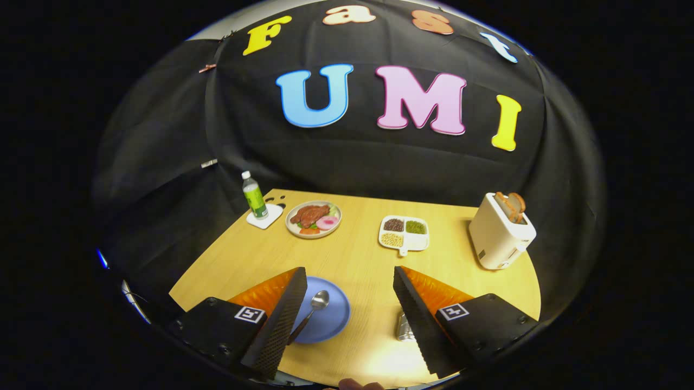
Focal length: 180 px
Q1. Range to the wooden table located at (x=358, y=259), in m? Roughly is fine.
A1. 0.47 metres

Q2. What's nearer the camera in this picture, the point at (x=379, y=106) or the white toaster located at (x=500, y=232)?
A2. The white toaster located at (x=500, y=232)

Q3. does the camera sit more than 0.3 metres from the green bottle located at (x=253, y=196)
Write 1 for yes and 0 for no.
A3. 1

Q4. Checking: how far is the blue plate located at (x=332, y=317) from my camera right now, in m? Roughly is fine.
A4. 0.30 metres

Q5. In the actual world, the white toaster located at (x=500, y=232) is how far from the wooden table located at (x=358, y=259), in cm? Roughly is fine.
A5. 40 centimetres

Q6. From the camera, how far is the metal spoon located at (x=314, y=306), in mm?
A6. 315 millimetres

